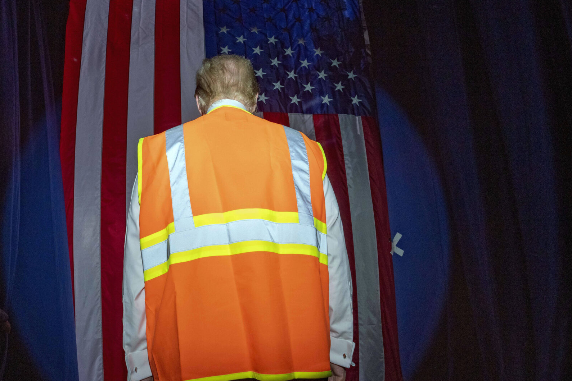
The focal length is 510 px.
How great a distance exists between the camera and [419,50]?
299cm

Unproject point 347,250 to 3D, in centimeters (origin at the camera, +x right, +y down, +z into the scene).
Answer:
(38, 38, 329)

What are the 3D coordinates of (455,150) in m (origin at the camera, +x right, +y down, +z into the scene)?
(0.80, -0.19, 2.58)

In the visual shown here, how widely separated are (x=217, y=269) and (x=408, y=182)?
241cm

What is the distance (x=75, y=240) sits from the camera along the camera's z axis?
116 inches

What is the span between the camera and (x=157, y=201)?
1.16 meters

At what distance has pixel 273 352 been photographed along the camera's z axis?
109 centimetres

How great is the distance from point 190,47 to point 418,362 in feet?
8.05

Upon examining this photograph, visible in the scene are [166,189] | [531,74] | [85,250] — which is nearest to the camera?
[166,189]

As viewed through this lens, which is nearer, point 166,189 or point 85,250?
point 166,189

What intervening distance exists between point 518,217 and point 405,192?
1199mm

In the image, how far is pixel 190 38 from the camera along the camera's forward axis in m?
3.38

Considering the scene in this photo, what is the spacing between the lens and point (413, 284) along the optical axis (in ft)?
10.8

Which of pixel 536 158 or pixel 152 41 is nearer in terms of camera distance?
pixel 536 158

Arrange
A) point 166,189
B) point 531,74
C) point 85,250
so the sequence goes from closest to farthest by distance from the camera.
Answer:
point 166,189 < point 531,74 < point 85,250

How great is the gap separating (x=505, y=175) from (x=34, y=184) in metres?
2.29

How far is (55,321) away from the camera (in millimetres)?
2563

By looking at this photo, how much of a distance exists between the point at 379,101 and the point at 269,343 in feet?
8.37

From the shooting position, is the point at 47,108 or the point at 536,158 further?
the point at 47,108

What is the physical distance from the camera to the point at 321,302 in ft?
3.86

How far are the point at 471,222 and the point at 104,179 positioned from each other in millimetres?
2061

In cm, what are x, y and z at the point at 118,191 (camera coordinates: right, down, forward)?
(-104, 1, 307)

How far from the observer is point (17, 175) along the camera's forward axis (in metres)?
2.40
